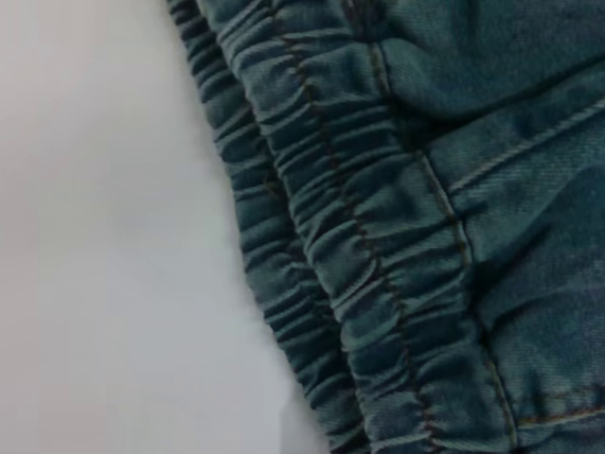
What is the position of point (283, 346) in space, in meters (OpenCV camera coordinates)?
(-0.006, 0.039, 0.209)

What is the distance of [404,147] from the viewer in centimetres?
20.3

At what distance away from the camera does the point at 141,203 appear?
218 mm

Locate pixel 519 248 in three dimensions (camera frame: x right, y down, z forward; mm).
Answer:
(68, 7, 204)

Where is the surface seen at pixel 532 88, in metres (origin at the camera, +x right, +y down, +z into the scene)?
(0.072, -0.044, 0.205)

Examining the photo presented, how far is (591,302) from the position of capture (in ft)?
0.663

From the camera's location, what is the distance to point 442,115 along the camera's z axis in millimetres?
203

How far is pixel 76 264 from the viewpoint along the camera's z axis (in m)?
0.219

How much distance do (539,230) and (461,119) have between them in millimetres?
43

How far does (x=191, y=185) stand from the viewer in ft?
0.710

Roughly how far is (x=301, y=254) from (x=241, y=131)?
4.5cm

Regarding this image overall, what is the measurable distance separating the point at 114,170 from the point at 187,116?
0.031 metres

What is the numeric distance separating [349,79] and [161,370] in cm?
11.3

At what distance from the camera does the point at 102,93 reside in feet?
0.721

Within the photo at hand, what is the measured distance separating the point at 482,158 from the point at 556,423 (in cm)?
8.4

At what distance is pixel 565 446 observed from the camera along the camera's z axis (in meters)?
0.198

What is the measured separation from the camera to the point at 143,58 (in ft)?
0.718

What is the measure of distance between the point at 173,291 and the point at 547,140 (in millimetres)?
128
